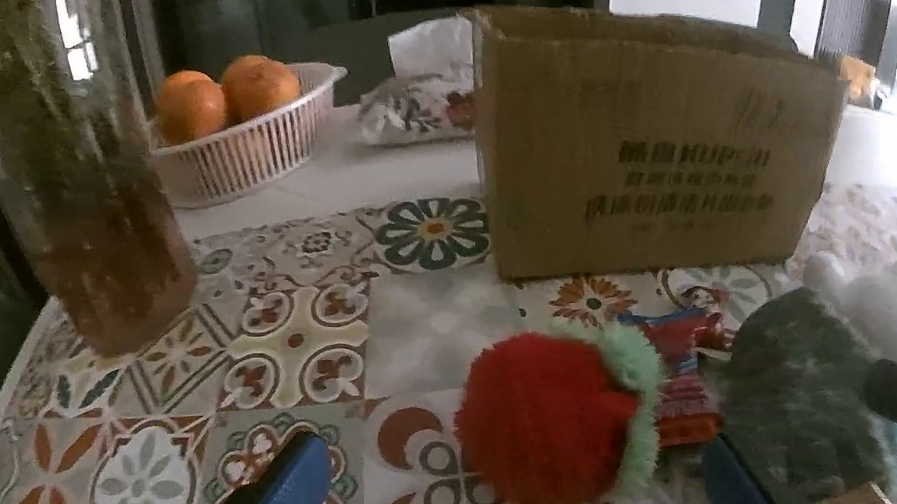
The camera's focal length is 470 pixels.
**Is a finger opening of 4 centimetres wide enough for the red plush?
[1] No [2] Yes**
1

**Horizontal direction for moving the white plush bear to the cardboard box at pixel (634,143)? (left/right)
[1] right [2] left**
2

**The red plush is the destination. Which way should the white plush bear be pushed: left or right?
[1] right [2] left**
2

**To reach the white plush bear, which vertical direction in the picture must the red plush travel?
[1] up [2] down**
1

